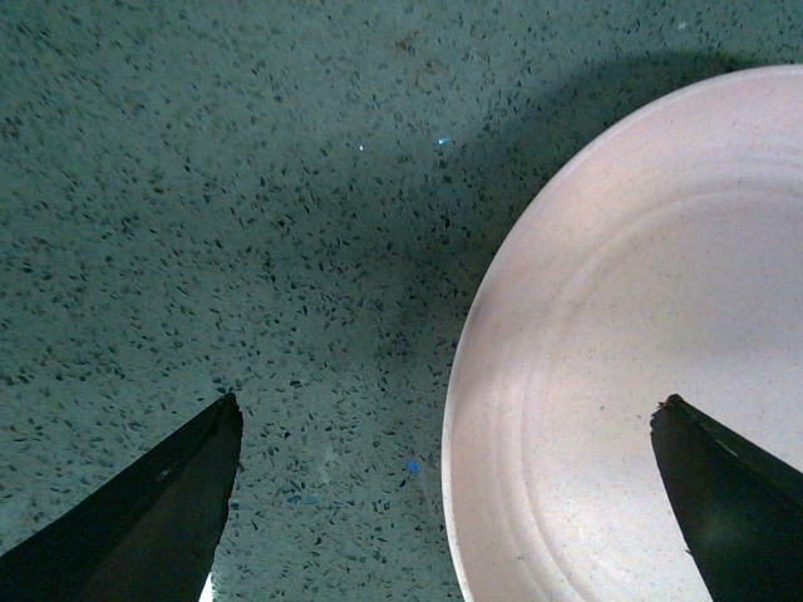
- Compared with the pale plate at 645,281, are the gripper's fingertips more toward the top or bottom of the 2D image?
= bottom
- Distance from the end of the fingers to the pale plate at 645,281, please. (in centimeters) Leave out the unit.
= 9.9
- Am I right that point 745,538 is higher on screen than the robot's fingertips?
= no
